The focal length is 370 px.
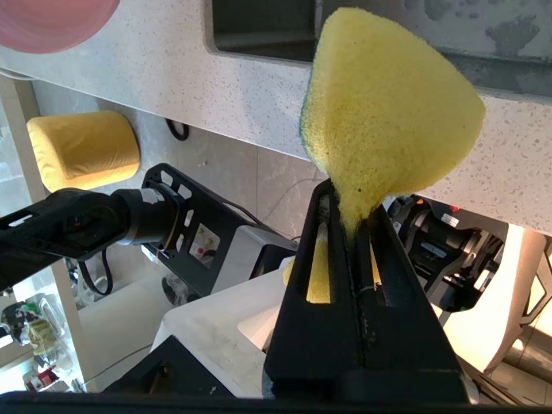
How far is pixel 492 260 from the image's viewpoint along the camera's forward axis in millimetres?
974

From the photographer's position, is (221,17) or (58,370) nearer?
(221,17)

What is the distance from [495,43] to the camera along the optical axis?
428 mm

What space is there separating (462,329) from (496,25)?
849 mm

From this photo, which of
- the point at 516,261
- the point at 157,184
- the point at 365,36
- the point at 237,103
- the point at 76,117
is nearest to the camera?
the point at 365,36

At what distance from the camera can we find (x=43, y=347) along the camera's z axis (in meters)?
1.424

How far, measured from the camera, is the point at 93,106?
2.364 metres

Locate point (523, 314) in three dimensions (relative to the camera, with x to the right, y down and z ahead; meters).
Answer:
(0.652, 0.285, 0.915)

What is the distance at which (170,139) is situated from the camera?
204.3 centimetres

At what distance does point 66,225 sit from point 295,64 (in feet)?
1.125

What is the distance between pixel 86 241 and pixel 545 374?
4.444ft

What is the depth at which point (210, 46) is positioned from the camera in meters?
0.463

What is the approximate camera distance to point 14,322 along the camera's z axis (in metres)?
1.534

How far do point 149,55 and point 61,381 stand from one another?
1.524 meters

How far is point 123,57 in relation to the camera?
582mm

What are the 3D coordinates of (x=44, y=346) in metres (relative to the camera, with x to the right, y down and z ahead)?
(-0.846, 0.512, 1.426)

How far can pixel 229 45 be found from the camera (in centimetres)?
47.6

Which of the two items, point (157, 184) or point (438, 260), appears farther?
point (438, 260)

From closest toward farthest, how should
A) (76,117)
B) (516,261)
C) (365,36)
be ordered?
(365,36), (516,261), (76,117)

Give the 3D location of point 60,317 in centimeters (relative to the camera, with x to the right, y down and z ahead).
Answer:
(-73.7, 38.0, 132.8)

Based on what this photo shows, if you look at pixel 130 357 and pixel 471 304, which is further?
pixel 130 357

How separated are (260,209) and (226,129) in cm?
125.1

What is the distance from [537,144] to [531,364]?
3.966ft
